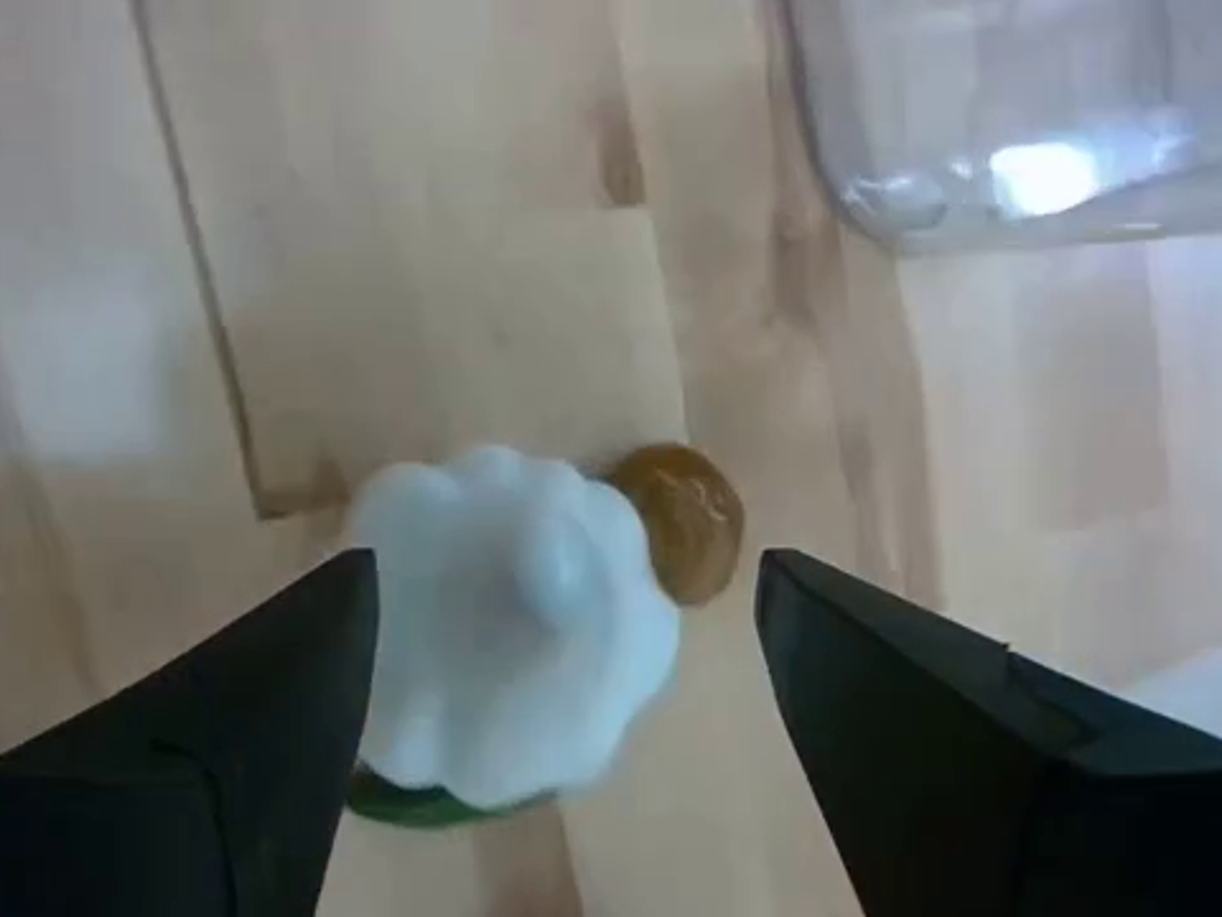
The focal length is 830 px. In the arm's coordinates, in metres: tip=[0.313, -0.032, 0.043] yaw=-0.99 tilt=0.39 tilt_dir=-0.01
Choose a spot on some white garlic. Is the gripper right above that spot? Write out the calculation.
White garlic: pixel (512, 627)
Where the gripper would land: (574, 586)
Gap right in the image ~ -0.009 m
Gap up in the image ~ -0.006 m
Image right, in the arm's axes = (cos(yaw), sin(yaw)) = (cos(-0.99), sin(-0.99)) = (0.549, -0.836)
Image up, in the arm's axes = (-sin(yaw), cos(yaw)) = (0.836, 0.549)
Move = gap right * image right + gap up * image up = -0.009 * (0.549, -0.836) + (-0.006) * (0.836, 0.549) = (-0.010, 0.004) m
New position = tip + move = (0.313, -0.032) + (-0.010, 0.004) = (0.303, -0.028) m
Length of the move = sqrt((-0.010)**2 + 0.004**2) = 0.011 m
Lined up (within 0.02 m)? 0.011 < 0.02, so yes
